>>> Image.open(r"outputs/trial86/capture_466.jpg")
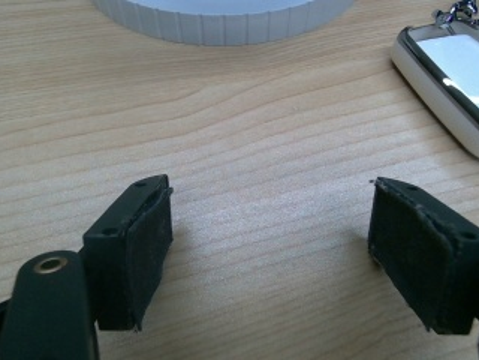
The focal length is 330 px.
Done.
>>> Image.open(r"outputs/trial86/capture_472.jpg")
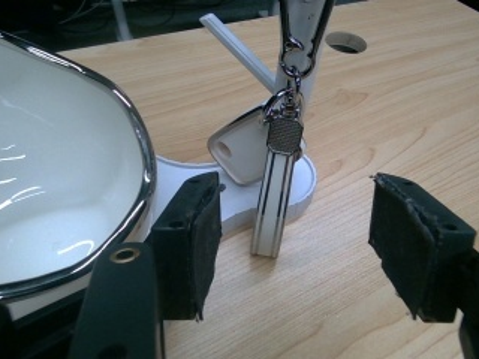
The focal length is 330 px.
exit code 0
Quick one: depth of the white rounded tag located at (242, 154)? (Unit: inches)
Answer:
I'd say 8 inches.
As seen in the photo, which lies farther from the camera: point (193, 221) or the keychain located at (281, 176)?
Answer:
Farther: the keychain located at (281, 176)
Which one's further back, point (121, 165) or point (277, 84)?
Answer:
Point (121, 165) is further away.
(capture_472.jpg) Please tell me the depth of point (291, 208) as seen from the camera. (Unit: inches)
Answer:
8 inches from the camera.
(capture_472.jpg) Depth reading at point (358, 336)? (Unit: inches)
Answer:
It's roughly 7 inches from the lens.
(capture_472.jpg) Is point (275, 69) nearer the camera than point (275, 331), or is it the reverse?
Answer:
Closer: point (275, 331)
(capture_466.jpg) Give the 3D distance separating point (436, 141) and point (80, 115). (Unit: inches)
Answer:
It's about 6 inches.
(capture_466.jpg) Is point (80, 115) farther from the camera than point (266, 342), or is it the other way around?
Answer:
I think point (80, 115).
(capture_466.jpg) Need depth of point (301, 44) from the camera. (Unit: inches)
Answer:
The depth is 6 inches.
